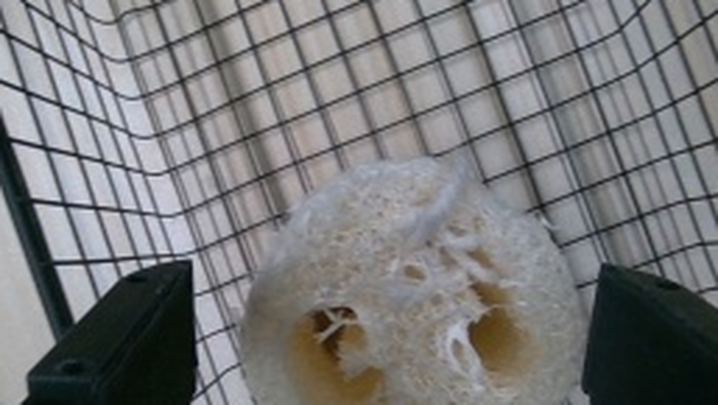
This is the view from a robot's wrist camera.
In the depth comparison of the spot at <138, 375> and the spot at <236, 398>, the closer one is the spot at <138, 375>.
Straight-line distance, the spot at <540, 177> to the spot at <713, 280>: 2.3 inches.
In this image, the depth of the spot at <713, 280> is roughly 7.1 inches.
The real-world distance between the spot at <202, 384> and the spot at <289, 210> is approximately 2.5 inches.
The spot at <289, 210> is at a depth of 7.5 inches.
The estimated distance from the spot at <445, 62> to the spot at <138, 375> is 5.6 inches.
